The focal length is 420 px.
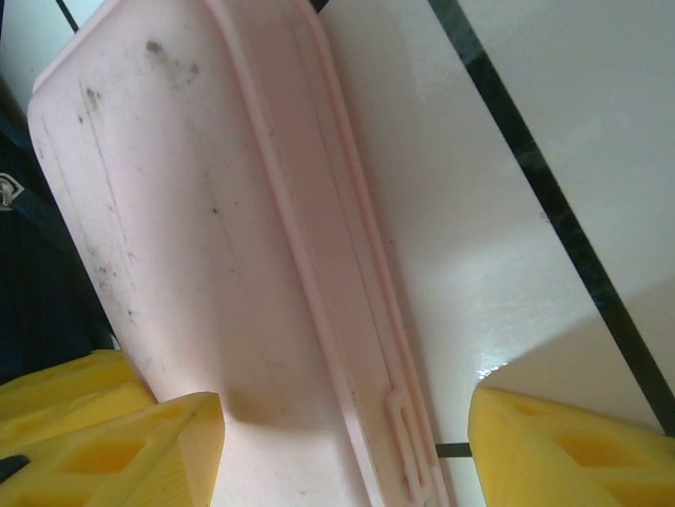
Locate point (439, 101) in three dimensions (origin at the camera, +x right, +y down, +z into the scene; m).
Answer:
(0.018, -0.027, 0.072)

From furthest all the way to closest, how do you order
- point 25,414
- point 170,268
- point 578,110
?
1. point 25,414
2. point 170,268
3. point 578,110

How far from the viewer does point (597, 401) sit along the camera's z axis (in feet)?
0.242

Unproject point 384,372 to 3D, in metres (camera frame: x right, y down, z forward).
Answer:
(0.010, 0.023, 0.085)

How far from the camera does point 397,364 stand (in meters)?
0.090

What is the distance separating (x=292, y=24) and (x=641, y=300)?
0.072 m

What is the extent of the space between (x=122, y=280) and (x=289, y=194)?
60 mm

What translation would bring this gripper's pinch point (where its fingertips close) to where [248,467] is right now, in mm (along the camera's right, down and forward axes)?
(-23, 15, 5)

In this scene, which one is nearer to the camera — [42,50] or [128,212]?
[128,212]

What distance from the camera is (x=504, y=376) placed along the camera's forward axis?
0.083 m

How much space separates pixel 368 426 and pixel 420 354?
2.3 cm

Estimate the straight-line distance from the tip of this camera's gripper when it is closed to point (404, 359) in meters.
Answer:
0.017

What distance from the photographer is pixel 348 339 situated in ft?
0.251

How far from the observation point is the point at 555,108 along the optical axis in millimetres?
62

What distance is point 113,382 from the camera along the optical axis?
0.133 metres

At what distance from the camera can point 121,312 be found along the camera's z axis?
0.361 ft

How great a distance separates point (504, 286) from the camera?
7.7cm

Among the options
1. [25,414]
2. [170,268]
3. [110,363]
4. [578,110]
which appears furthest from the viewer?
[110,363]

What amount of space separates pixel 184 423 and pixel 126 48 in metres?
0.066

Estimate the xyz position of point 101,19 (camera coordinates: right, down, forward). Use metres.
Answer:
(-0.042, -0.042, 0.073)

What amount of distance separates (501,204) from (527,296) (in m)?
0.017

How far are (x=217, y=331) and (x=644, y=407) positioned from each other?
78 millimetres

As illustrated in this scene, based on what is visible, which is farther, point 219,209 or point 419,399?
point 419,399

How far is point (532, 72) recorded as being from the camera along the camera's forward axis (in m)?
0.062

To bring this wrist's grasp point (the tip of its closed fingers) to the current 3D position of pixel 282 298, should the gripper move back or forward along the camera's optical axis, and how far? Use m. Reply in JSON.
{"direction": "back", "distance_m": 0.021}

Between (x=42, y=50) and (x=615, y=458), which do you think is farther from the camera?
(x=42, y=50)

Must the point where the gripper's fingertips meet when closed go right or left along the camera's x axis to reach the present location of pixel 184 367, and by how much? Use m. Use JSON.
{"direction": "left", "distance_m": 0.039}
